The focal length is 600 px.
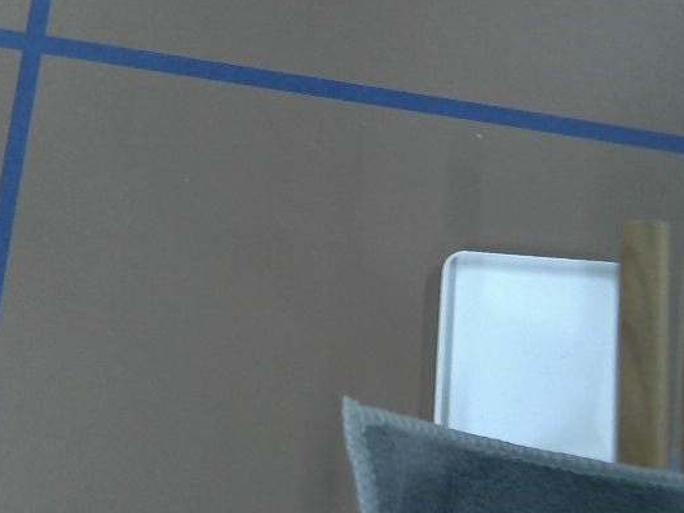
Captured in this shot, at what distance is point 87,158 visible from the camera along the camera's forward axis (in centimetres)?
31.8

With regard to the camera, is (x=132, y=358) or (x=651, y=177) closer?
(x=132, y=358)

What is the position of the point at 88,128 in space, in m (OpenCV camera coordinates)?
(-0.134, -0.068, 0.319)

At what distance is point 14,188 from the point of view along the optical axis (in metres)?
0.314

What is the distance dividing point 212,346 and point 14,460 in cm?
11.5

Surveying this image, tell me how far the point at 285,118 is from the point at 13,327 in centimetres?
17.9

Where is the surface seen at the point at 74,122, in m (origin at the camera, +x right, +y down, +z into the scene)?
(-0.141, -0.071, 0.319)

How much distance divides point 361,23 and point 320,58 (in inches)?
1.20

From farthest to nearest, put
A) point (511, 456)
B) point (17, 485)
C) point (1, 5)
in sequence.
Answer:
point (1, 5) → point (17, 485) → point (511, 456)

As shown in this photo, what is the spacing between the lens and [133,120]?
32.2 cm

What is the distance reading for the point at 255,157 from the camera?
0.325m

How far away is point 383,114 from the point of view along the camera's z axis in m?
0.333

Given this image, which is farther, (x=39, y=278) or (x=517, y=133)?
(x=517, y=133)

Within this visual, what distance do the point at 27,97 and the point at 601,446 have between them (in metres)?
0.360

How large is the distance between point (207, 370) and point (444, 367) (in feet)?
0.413

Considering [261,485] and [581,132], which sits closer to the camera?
[261,485]

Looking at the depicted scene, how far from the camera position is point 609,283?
1.095 feet

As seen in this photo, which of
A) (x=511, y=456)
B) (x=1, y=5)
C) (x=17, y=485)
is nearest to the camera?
(x=511, y=456)

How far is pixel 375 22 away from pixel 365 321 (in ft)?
0.540

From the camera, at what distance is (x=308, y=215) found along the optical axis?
1.066ft

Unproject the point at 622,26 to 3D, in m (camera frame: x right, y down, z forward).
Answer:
(0.160, -0.131, 0.349)

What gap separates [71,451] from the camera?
11.97 inches

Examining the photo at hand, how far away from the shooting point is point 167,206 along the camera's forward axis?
0.319 metres
